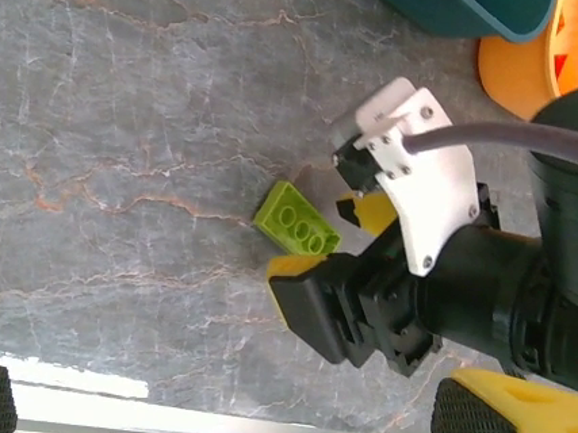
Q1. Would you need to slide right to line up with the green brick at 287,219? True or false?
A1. true

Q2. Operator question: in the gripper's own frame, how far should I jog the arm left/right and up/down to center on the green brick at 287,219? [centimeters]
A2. 3.9 cm to the right; 8.6 cm down

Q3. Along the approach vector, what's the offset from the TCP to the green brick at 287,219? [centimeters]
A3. approx. 22.2 cm

